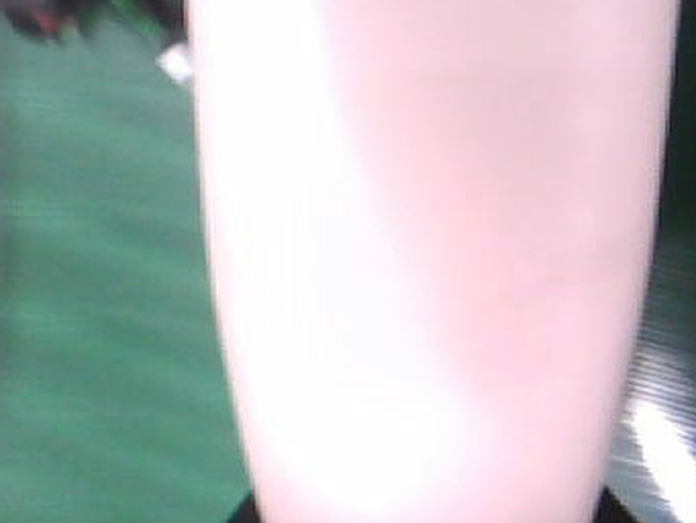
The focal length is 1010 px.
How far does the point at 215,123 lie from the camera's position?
3.49 inches

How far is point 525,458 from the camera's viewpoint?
0.290 ft

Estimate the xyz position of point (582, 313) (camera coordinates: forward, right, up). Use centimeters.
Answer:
(8.7, 2.0, -0.5)

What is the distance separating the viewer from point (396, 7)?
7.9cm

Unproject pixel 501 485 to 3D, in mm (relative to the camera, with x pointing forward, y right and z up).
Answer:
(88, 14, -20)

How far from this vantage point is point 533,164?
0.270 ft

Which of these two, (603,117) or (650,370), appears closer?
(603,117)

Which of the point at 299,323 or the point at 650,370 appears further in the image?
the point at 650,370

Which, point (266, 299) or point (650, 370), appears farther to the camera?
point (650, 370)

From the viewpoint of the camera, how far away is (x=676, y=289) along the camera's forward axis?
6.01 inches

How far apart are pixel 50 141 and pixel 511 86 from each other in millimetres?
112

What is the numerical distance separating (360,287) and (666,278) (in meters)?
0.084

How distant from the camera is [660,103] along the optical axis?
91mm

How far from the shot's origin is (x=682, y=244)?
5.89 inches

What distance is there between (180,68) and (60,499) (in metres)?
0.085

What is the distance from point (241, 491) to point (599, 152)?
0.382 ft

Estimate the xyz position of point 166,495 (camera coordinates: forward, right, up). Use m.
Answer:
(0.187, -0.033, -0.043)

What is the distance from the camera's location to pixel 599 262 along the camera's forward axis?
0.086 metres

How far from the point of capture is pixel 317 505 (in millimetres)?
103
